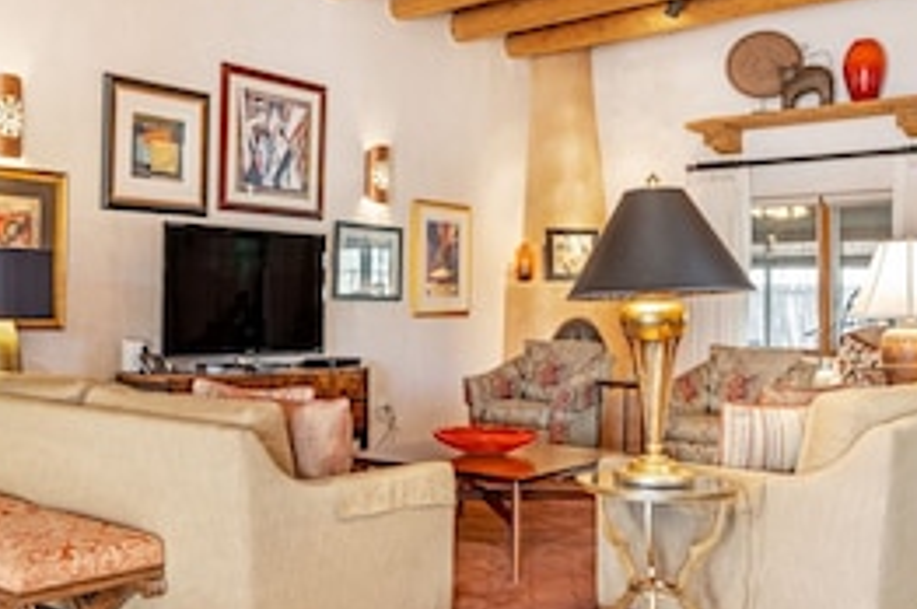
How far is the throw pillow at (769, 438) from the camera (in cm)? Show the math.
Opposite edges: (719, 438), (803, 438)
True size ~ 26.7 cm
Size in the image = 803 - 719 = 84 px
Focal length ~ 1040 px
Depth = focal length * true size / size in the image = 1040 * 26.7 / 84 = 330.6 cm
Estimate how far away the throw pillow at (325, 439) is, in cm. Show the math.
Opposite edges: (320, 397), (320, 479)
True size ~ 24.2 cm
Size in the image = 479 - 397 = 82 px
Depth = focal length * true size / size in the image = 1040 * 24.2 / 82 = 306.9 cm
